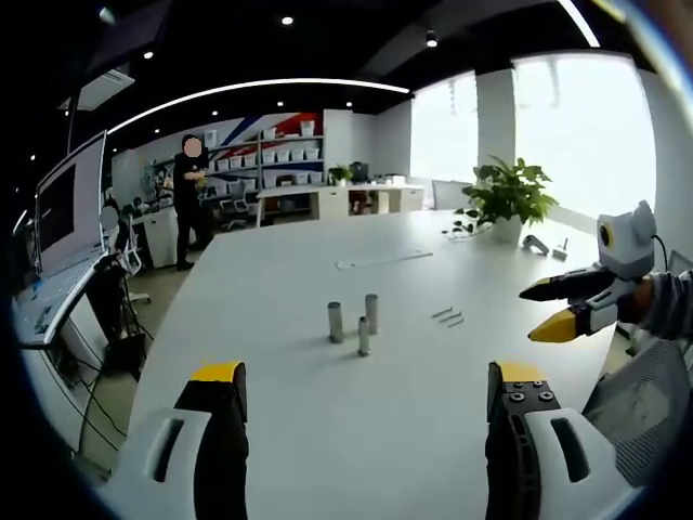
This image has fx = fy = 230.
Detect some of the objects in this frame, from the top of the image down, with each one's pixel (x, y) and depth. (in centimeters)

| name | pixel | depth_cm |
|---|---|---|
| white storage bin | [306, 128] | 450.3 |
| white storage bin | [311, 154] | 471.2 |
| white storage bin | [283, 156] | 444.4 |
| white storage bin | [249, 159] | 424.7 |
| green potted plant | [340, 173] | 324.6 |
| white storage bin | [301, 178] | 476.5 |
| green potted plant | [507, 197] | 72.1 |
| silver metal cylinder | [370, 300] | 33.4 |
| silver metal cylinder | [335, 314] | 31.8 |
| silver metal cylinder | [364, 348] | 31.2 |

